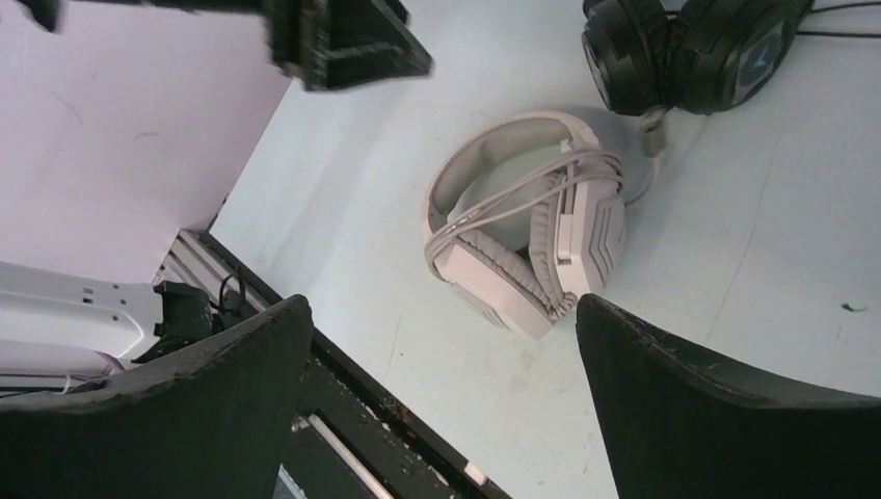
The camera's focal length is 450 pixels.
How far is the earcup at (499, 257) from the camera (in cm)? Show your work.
Physical size ≈ 7.6 cm
Edges: (463, 232), (543, 289)
Apparent size = √((543 - 463)² + (289 - 232)²) = 98 px
Depth = focal length · physical size / apparent size = 450 · 7.6 / 98 = 34.9 cm
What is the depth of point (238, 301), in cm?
60.9
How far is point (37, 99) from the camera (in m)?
0.566
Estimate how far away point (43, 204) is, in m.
0.613
